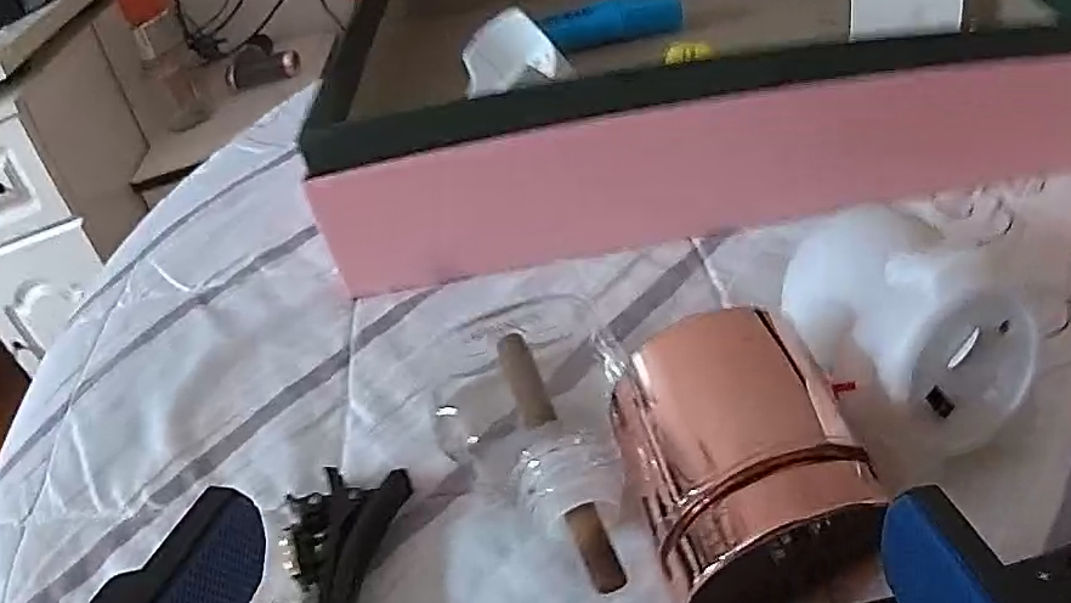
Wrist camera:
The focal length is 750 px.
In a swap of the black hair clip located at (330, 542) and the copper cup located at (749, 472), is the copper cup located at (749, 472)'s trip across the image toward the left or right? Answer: left
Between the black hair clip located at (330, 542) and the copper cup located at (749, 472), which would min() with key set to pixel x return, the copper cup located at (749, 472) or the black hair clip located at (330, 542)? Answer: the black hair clip
